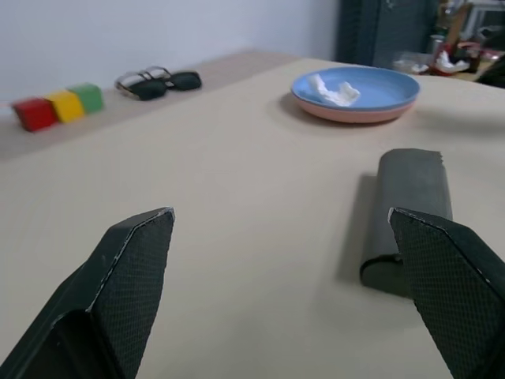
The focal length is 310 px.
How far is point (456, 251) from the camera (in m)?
0.069
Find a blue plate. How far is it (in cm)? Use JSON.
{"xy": [387, 90], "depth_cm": 51.3}
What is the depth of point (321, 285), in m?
0.216
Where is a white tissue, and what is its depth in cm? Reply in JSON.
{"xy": [348, 95], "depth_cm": 47.4}
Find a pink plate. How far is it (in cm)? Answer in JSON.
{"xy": [335, 114], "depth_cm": 42.1}
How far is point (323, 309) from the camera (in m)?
0.199
